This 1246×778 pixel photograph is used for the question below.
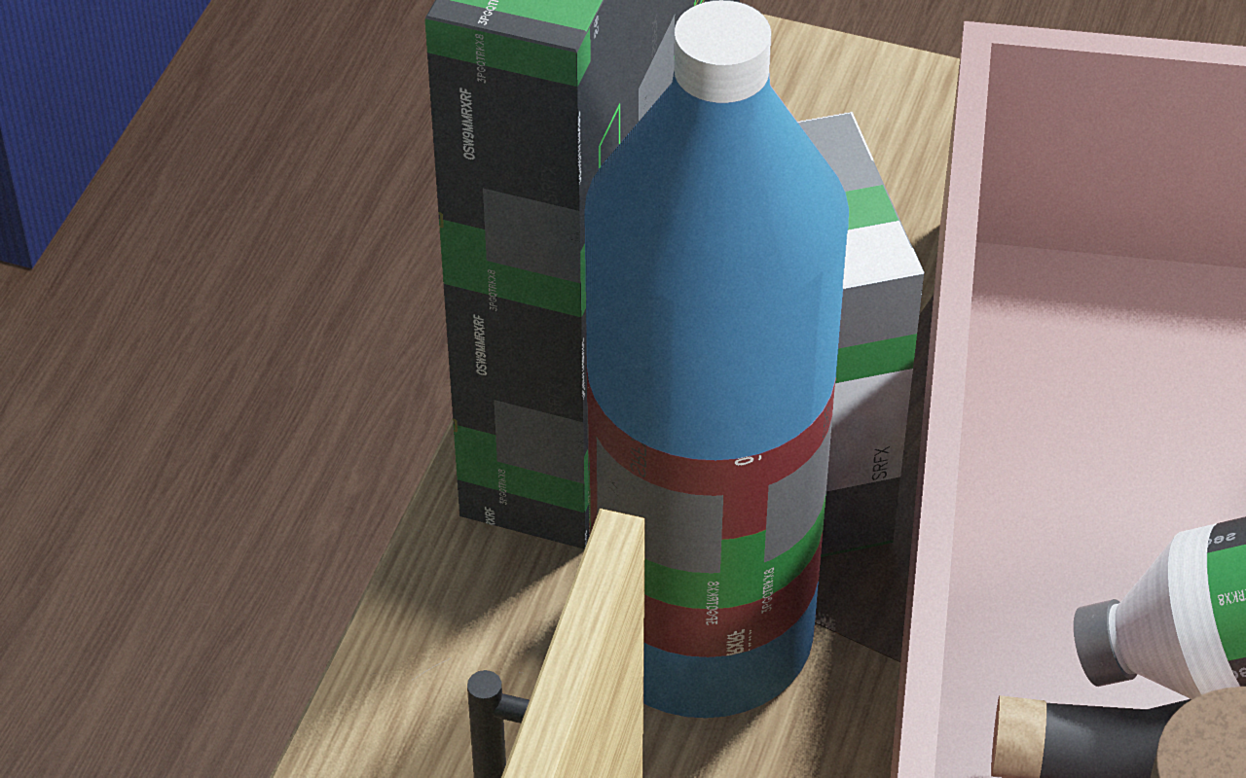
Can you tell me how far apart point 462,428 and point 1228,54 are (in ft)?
1.148

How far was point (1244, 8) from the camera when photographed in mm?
2457

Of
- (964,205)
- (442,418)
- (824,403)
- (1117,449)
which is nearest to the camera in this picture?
(824,403)

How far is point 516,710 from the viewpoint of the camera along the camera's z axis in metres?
0.896

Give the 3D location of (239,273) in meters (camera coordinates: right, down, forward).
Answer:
(-0.303, -0.091, 2.249)

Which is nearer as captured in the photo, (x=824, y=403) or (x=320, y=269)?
(x=824, y=403)

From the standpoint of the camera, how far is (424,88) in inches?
94.13

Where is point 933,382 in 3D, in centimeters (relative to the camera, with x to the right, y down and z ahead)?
(11.4, -0.2, 104.5)

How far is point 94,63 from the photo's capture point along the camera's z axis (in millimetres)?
2264

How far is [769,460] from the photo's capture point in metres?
0.981

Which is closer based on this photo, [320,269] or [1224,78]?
[1224,78]

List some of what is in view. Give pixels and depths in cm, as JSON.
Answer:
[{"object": "bottle", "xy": [716, 366], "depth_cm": 93.8}]

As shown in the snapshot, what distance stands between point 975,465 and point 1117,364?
0.280 feet

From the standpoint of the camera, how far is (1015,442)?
1179mm

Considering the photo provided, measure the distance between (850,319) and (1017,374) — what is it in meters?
0.189

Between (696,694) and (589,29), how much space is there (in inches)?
10.72

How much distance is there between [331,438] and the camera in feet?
7.009

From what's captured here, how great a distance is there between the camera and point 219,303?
2227mm
